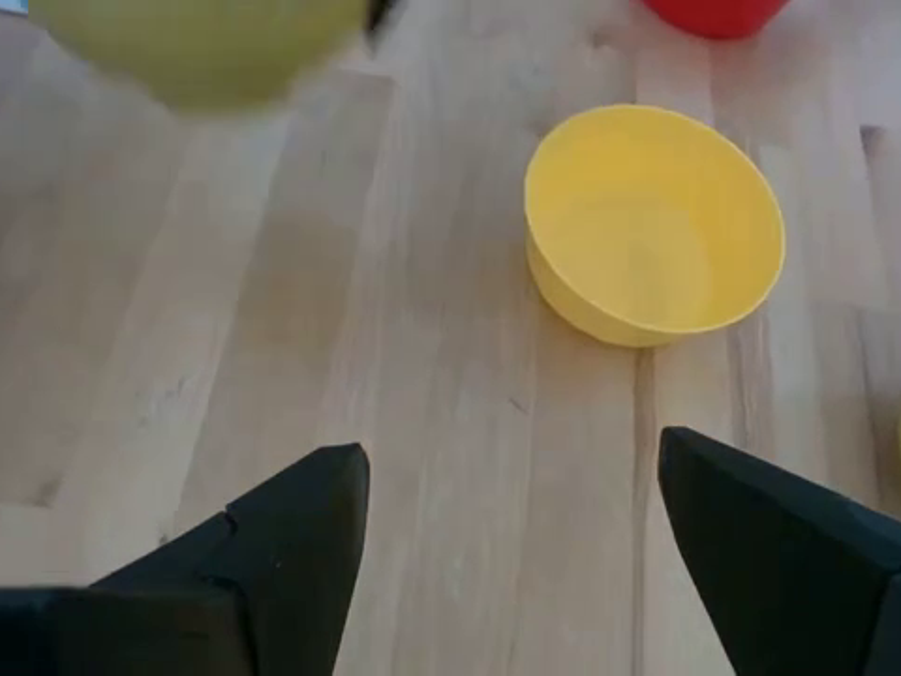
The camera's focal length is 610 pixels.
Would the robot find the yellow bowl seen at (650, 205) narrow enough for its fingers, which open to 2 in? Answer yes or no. No
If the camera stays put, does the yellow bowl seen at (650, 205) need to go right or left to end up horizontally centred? left
